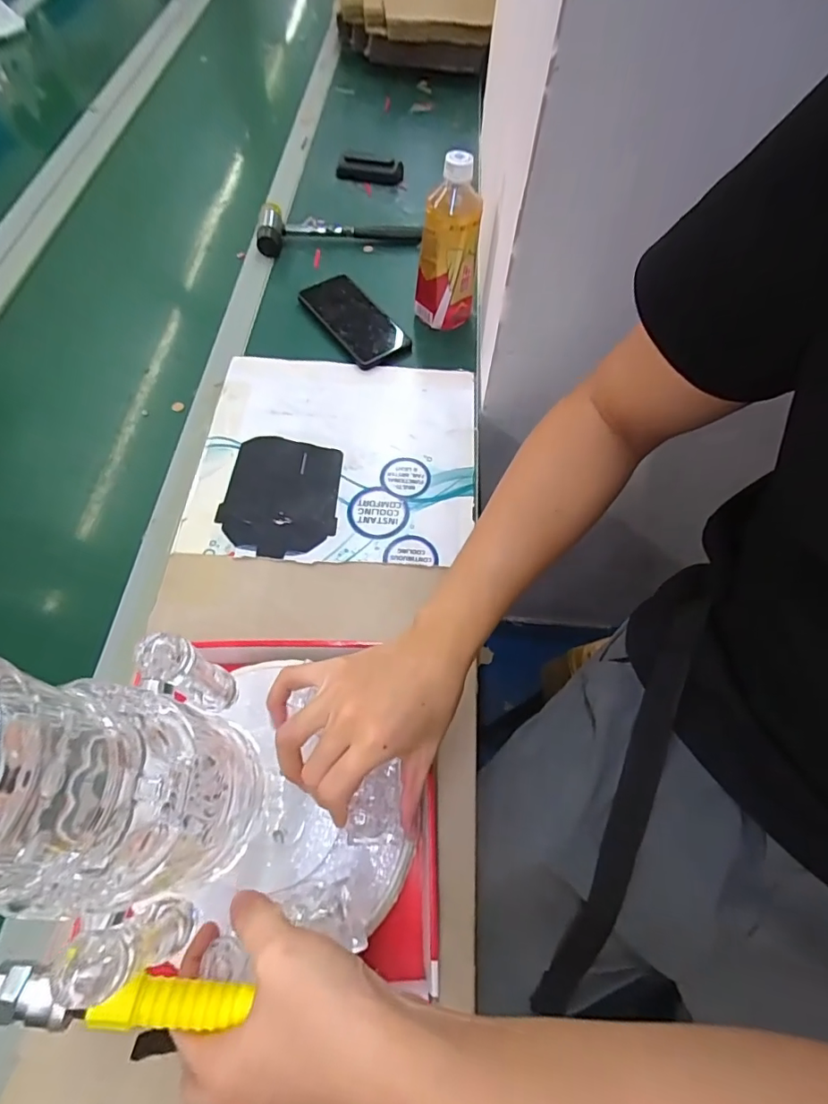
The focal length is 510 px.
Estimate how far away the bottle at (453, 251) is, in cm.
61.3
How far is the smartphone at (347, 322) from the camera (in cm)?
67.0
